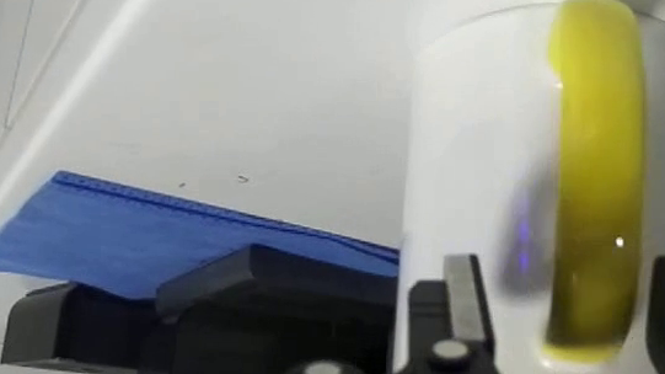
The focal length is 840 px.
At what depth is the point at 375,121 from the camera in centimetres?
28.3

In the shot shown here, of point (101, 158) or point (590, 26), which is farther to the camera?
point (101, 158)

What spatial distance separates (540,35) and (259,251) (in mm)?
280

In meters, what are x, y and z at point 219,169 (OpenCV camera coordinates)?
(-0.045, -0.007, 0.347)

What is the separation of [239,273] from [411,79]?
9.35 inches

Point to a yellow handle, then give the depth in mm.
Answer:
(596,172), 160 mm

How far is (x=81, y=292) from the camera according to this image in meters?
0.609

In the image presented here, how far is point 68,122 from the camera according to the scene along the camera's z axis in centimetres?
31.2

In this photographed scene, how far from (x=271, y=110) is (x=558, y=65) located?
131 millimetres

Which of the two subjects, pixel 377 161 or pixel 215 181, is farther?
pixel 215 181

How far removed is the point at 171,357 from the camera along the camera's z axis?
525 mm

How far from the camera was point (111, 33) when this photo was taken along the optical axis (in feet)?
0.808

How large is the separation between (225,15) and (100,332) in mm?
432

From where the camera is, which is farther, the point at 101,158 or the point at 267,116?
the point at 101,158

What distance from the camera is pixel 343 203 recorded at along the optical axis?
1.232 ft

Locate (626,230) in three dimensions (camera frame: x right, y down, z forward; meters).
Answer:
(0.058, 0.009, 0.160)

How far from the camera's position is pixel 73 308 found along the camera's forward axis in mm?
604

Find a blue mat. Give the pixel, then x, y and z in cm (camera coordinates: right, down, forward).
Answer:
(183, 234), at (-7.6, 2.5, 44.6)

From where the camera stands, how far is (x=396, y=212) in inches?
14.99
